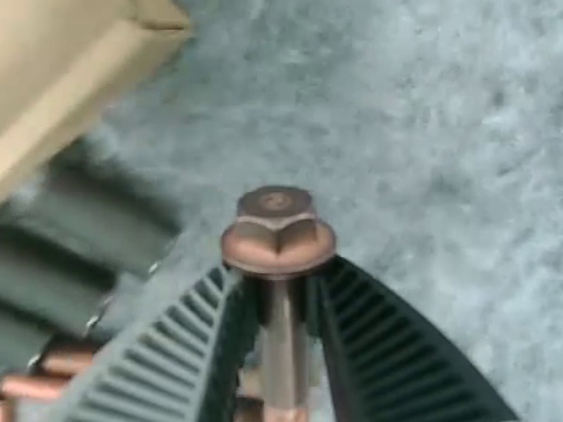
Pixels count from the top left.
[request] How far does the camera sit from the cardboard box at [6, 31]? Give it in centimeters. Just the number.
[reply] 14.9
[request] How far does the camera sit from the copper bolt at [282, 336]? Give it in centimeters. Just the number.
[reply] 12.2
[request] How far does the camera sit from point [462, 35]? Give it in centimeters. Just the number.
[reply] 13.8
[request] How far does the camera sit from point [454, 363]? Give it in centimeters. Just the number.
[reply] 9.2
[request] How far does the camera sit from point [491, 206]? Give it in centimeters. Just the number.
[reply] 15.1
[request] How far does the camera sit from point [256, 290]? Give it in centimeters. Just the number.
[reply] 12.0
